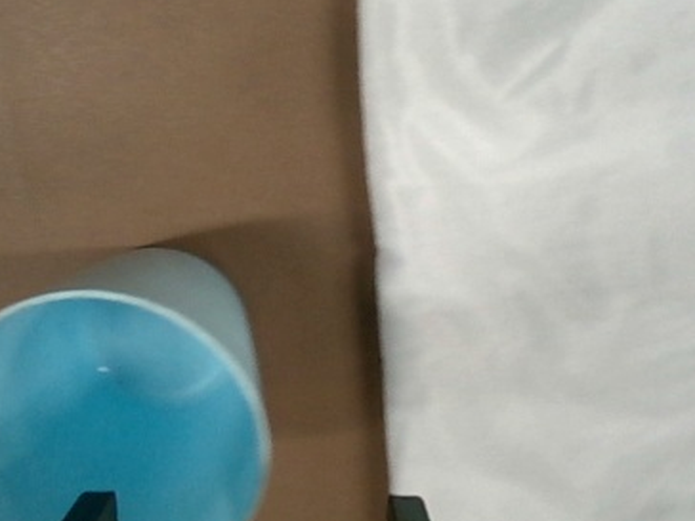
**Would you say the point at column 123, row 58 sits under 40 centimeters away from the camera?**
Yep

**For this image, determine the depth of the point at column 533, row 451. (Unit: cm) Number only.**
25.1

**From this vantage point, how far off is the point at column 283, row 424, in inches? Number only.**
9.9

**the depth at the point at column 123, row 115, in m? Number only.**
0.223

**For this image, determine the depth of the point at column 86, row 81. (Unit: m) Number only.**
0.220

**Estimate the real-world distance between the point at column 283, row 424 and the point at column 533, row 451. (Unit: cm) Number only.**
8.5

